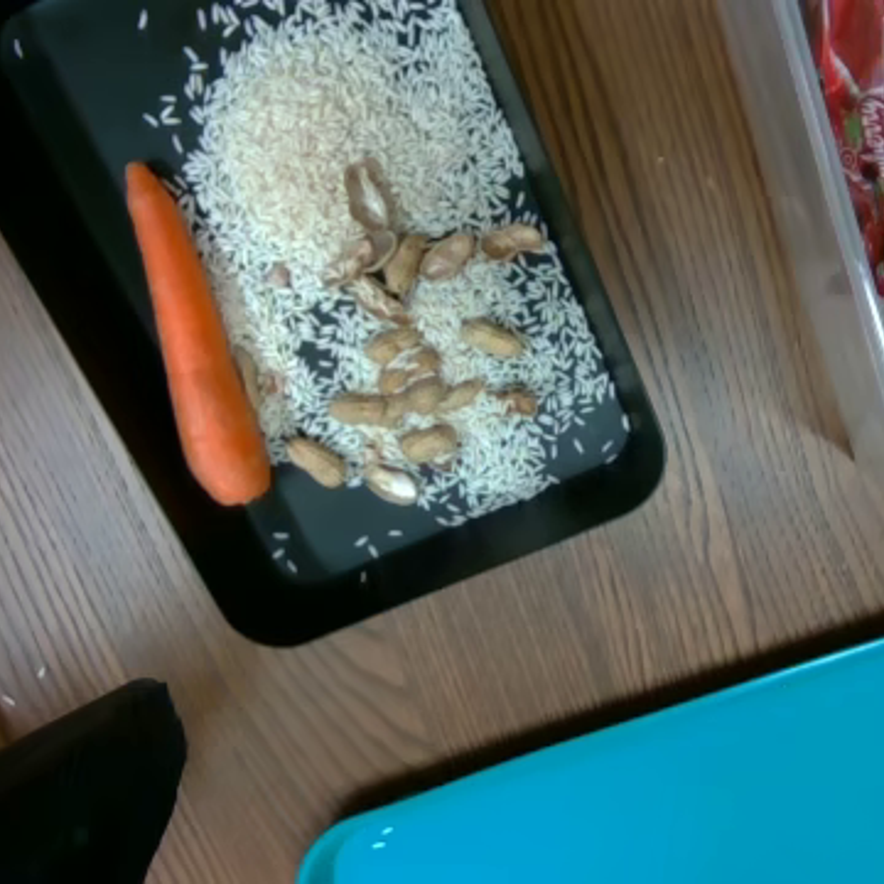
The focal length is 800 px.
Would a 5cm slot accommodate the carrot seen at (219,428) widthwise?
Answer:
yes
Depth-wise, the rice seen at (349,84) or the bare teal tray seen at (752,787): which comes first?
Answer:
the rice
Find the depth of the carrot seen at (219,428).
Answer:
~30.8cm
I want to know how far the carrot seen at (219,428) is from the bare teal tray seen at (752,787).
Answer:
~29.3cm
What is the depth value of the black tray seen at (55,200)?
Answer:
~30.2cm
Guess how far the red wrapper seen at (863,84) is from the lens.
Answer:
~27.2cm
